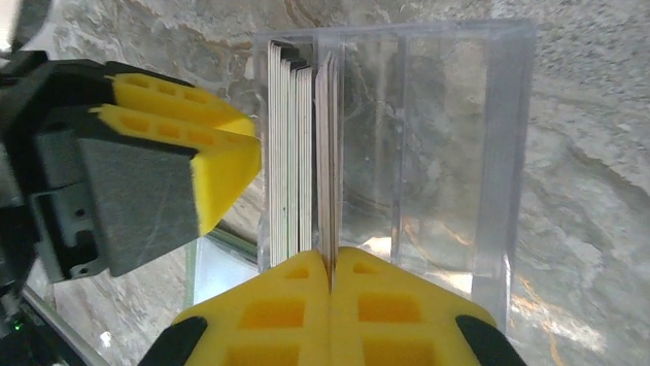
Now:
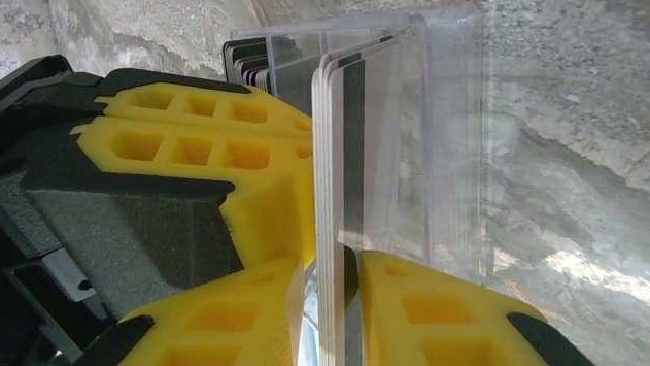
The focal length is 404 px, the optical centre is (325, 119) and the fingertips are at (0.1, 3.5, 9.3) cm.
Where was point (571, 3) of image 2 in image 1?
[643, 47]
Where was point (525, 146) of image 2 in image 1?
[568, 162]
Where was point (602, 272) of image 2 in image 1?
[615, 274]
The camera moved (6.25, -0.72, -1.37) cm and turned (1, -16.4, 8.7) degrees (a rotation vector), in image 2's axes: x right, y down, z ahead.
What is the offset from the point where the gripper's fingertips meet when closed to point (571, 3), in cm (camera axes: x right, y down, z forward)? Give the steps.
In image 1: (643, 47)
Lens distortion: small
Without the rotation = (643, 47) rotated by (-1, 16.4, -8.7) degrees = (868, -43)
Parallax in x = 868 - 571 = 297 px
Pixels from centre = 868 - 325 = 543 px
Depth = (focal length * move right - pixels from centre * move ahead) / parallax = (404 * 6.25 - 543 * (-1.37)) / 297 = (2525 - (-743.91)) / 297 = 3268.91 / 297 = 11.0 cm
Right of the camera = (x - centre x) * depth / focal length = (571 - 325) * 11.0 / 404 = 6.7 cm
Down from the camera = (y - centre y) * depth / focal length = (3 - 119) * 11.0 / 404 = -3.2 cm
Offset = (right, down, depth) - fingertips = (6.7, -3.2, 11.0) - (0.1, 3.5, 9.3) = (6.6, -6.7, 1.7) cm
If I closed now, would that point be between the fingertips? no
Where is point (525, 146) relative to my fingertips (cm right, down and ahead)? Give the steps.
In image 1: (568, 162)
Lens distortion: small
Without the rotation = (568, 162) rotated by (-1, 16.4, -8.7) degrees = (771, 124)
Parallax in x = 771 - 525 = 246 px
Pixels from centre = 771 - 325 = 446 px
Depth = (focal length * move right - pixels from centre * move ahead) / parallax = (404 * 6.25 - 446 * (-1.37)) / 246 = (2525 - (-611.02)) / 246 = 3136.02 / 246 = 12.7 cm
Right of the camera = (x - centre x) * depth / focal length = (525 - 325) * 12.7 / 404 = 6.3 cm
Down from the camera = (y - centre y) * depth / focal length = (146 - 119) * 12.7 / 404 = 0.8 cm
Offset = (right, down, depth) - fingertips = (6.3, 0.8, 12.7) - (0.1, 3.5, 9.3) = (6.2, -2.7, 3.4) cm
If I closed now, would that point be between the fingertips? no
